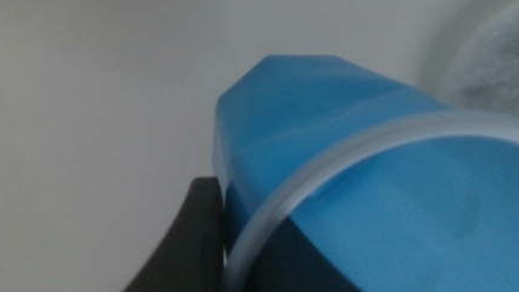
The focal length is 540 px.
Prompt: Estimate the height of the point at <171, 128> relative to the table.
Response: around 0 centimeters

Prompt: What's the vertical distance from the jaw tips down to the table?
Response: around 8 centimeters

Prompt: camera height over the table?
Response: around 19 centimeters

